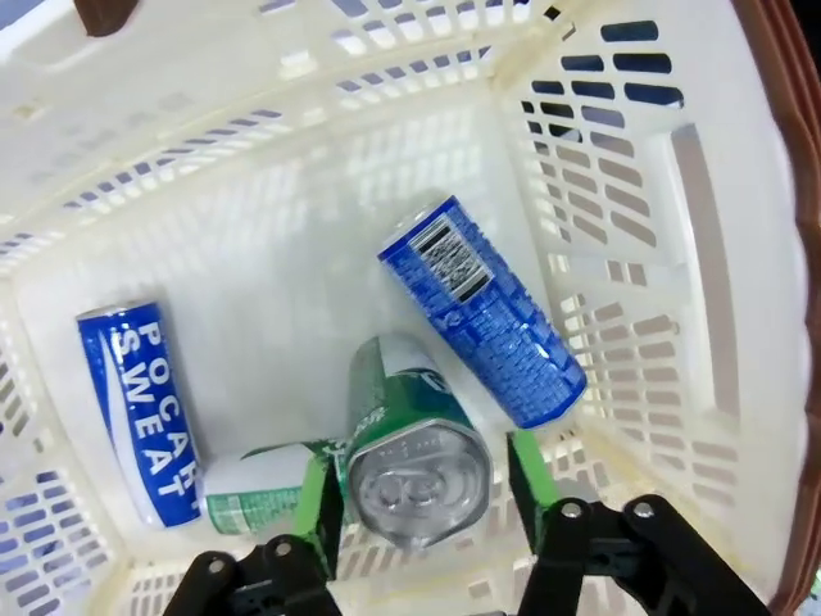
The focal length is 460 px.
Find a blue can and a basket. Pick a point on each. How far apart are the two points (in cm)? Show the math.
Blue can: pixel (477, 304), depth ≈ 22.8 cm
Basket: pixel (214, 159), depth ≈ 22.4 cm
Gap across the image ≈ 16.2 cm
Depth gap = 22.8 - 22.4 = 0.4 cm
Distance = √(gap across the image² + depth gap²) = √(16.2² + 0.4²) = 16.2 cm
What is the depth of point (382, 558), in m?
0.241
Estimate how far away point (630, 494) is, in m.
0.218
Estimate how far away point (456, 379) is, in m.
0.279
